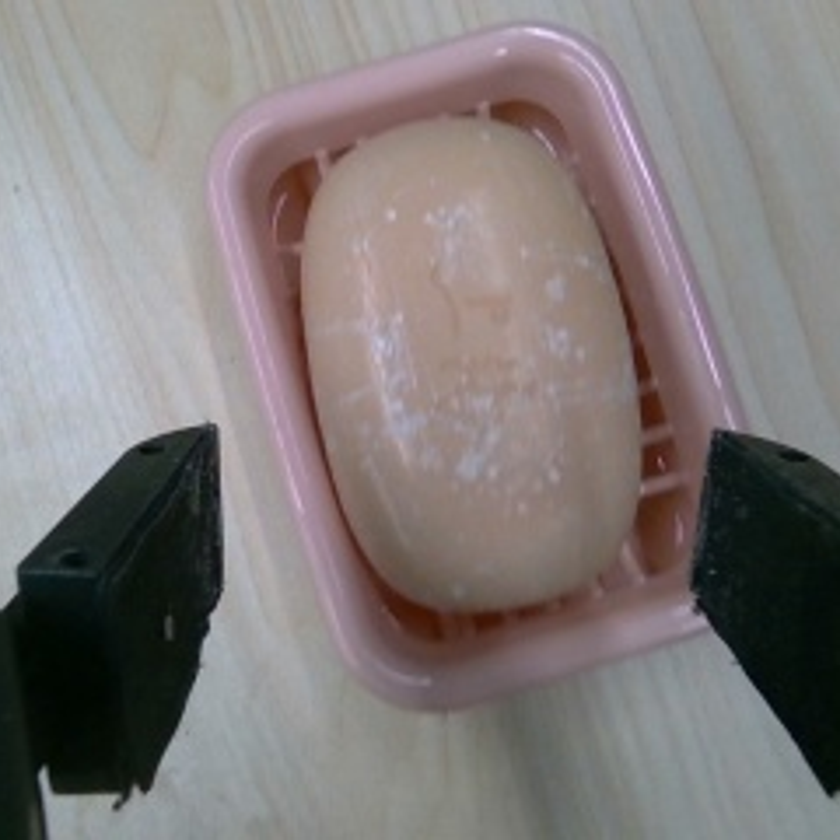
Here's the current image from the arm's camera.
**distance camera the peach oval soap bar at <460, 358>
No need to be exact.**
0.13 m

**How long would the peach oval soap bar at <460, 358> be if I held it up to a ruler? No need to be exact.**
0.09 m

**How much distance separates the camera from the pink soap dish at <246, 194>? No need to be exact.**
0.14 m

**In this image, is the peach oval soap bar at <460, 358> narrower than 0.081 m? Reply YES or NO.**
YES

